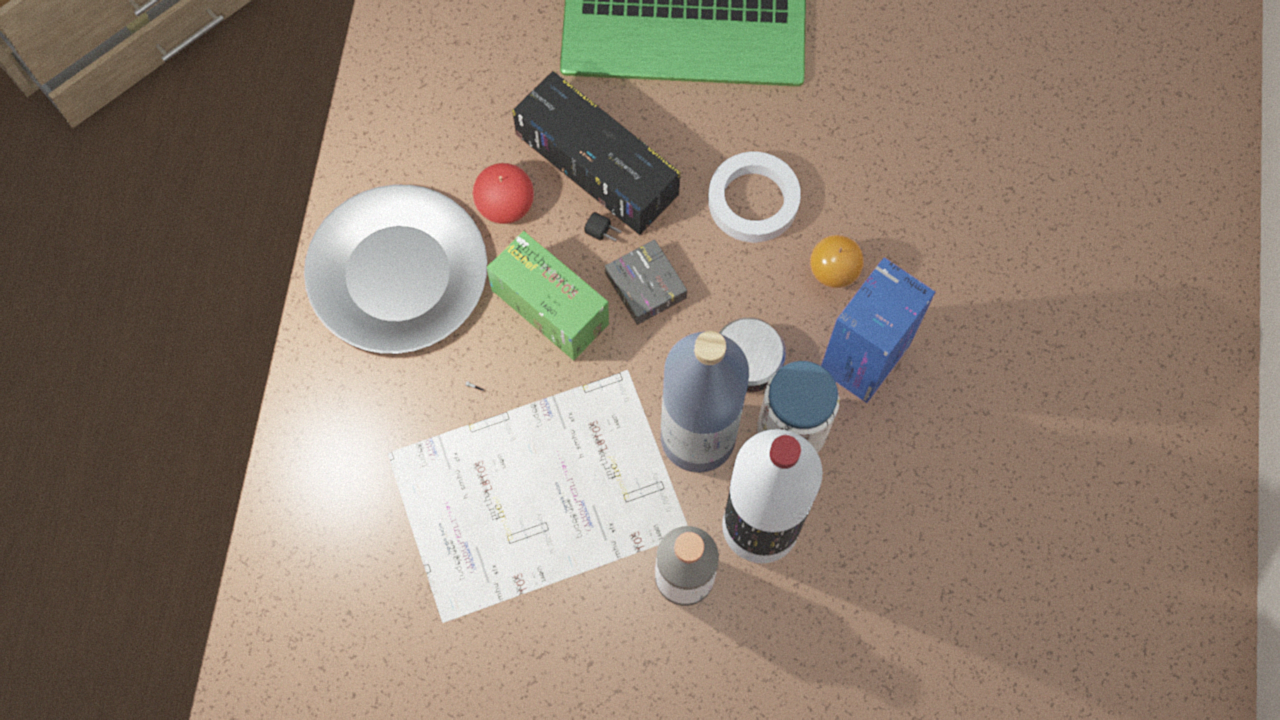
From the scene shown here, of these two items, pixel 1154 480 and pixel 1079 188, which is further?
pixel 1079 188

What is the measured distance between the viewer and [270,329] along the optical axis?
2.783m

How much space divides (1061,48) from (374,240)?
90.3 centimetres

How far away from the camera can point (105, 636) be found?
2602 millimetres

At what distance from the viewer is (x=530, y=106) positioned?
1910mm

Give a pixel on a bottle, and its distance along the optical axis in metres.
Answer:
[686, 565], 1.654 metres

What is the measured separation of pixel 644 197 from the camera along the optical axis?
187.1 centimetres

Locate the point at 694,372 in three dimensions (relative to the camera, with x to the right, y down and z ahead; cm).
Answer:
(5.4, 1.3, 157.6)

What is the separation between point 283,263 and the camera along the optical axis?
2.825m

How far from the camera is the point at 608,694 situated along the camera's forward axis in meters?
1.742

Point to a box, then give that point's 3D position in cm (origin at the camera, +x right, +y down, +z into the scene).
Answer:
(596, 152), at (-5.2, -24.9, 189.0)

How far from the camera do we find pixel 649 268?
1881 millimetres

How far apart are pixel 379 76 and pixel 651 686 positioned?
0.837 meters

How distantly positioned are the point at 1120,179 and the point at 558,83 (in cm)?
70.5

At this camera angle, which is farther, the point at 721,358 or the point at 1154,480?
the point at 1154,480

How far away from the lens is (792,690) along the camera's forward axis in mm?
1744

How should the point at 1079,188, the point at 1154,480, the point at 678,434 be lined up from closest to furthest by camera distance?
1. the point at 678,434
2. the point at 1154,480
3. the point at 1079,188

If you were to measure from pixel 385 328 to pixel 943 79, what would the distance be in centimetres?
76.8

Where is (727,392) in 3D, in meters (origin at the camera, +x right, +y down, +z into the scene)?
(0.089, 0.033, 1.596)
